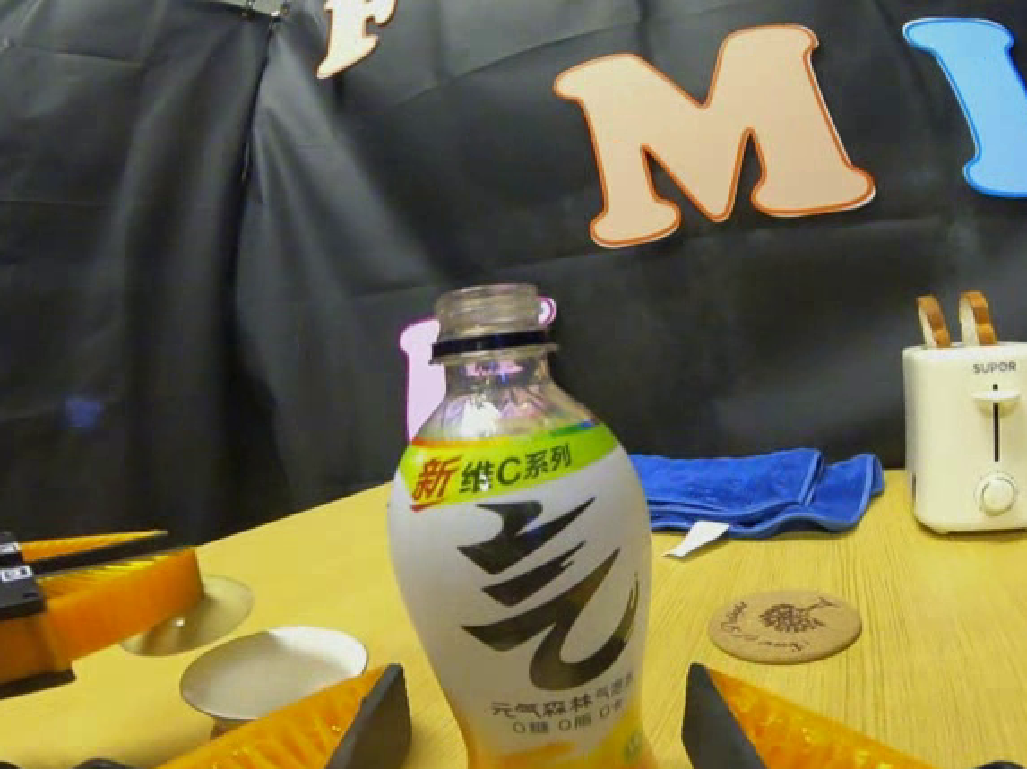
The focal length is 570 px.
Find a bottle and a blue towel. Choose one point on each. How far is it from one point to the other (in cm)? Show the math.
Bottle: at (520, 520), depth: about 11.0 cm
Blue towel: at (766, 493), depth: about 57.2 cm
Difference in the image plane: about 23.2 cm
Depth difference = 57.2 - 11.0 = 46.2 cm
Distance = sqrt(difference in the image plane^2 + depth difference^2) = sqrt(23.2^2 + 46.2^2) = 51.7 cm
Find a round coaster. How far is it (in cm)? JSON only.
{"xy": [782, 624], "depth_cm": 32.3}
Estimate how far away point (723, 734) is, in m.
0.109
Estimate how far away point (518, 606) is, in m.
0.113
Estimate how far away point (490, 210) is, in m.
0.814
